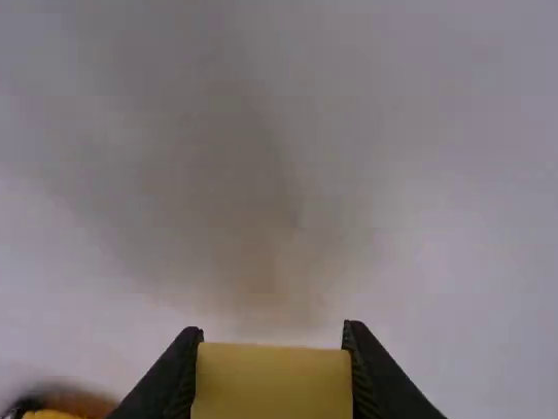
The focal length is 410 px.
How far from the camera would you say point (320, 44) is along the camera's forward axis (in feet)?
0.251

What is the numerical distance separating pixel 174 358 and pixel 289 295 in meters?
0.053

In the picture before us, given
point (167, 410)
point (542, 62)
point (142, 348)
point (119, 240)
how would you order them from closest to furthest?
point (167, 410), point (542, 62), point (119, 240), point (142, 348)

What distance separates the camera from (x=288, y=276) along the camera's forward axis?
0.117 metres

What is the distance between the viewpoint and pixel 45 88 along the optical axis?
7.7cm

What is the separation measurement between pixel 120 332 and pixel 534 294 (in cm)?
13.4

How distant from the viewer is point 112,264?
0.357 ft

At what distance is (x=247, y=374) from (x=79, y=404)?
109 mm

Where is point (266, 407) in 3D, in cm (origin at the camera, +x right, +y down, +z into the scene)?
(-0.2, 3.8, 7.8)

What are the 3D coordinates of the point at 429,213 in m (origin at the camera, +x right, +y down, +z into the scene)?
(0.040, 0.001, 0.106)

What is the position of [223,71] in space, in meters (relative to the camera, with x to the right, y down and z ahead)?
(-0.011, -0.027, 0.078)

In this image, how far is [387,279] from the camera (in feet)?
0.399

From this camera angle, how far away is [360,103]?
0.085 m

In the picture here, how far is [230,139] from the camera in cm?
8.8

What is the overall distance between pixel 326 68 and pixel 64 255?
82 millimetres

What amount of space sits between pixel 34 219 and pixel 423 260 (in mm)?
104

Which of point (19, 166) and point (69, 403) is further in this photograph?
point (69, 403)

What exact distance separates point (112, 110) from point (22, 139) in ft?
0.069

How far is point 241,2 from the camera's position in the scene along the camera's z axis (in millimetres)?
71

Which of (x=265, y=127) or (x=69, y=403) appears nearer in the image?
(x=265, y=127)

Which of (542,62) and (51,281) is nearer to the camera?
(542,62)

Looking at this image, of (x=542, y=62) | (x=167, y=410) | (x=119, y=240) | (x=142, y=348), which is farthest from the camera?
(x=142, y=348)

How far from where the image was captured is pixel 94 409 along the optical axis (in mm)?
156
